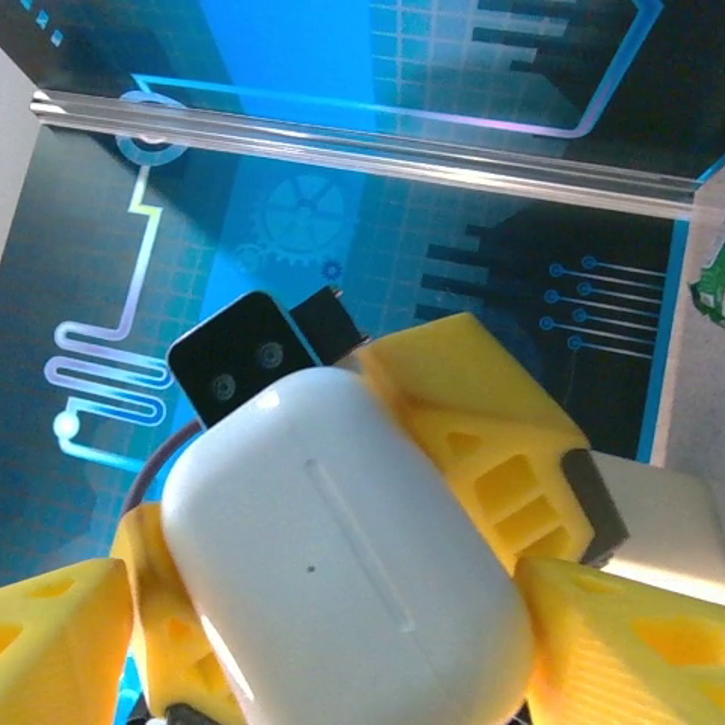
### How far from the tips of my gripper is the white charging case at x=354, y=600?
0.018 meters.

